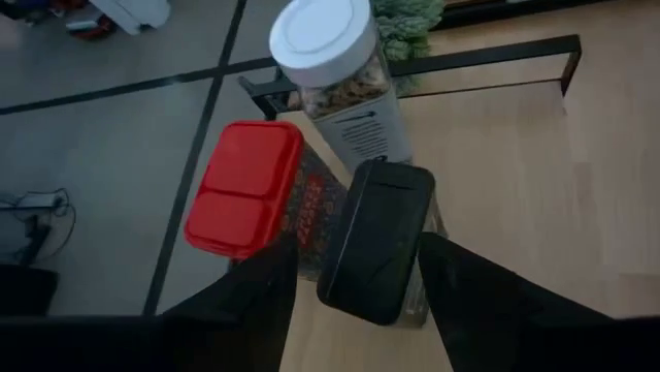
In gripper coordinates, the offset from the fingertips to the lid at pixel (324, 30) is 1 cm to the left, 7 cm up and 4 cm forward.
The gripper's remaining advance to be level with the jar at pixel (326, 52) is 4 cm.
To bring the tool in line with the jar at pixel (326, 52), nudge it left.
To be aimed dead at the jar at pixel (326, 52), I should move in my camera view up.
